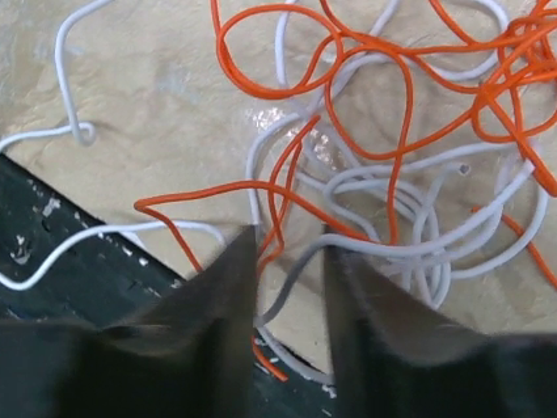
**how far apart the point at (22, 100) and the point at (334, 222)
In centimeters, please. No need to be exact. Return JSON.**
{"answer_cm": 15}

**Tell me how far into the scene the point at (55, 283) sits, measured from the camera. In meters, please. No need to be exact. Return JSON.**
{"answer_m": 0.24}

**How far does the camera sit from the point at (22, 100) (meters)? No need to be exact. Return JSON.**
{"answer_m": 0.23}

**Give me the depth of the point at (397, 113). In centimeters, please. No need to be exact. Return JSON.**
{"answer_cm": 17}

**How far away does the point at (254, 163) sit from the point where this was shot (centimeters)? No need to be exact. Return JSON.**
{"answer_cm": 19}

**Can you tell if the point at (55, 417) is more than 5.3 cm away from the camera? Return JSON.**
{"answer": false}

